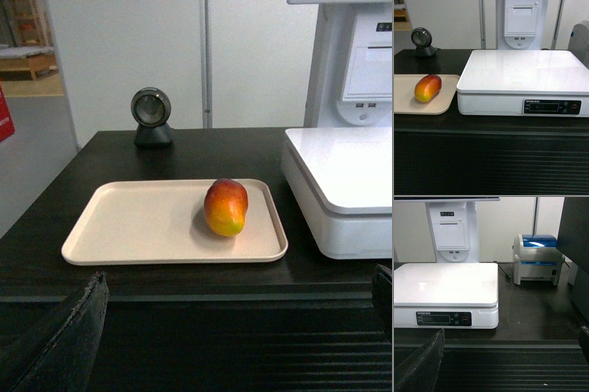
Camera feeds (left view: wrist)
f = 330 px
gap between jaw tips and the beige tray at <143, 232>? Answer: The separation between the fingertips and the beige tray at <143, 232> measures 39.6 centimeters.
distance gripper fingertips→the dark red mango at <225, 207>? Answer: The gap from the gripper tips to the dark red mango at <225, 207> is around 34.1 centimeters.
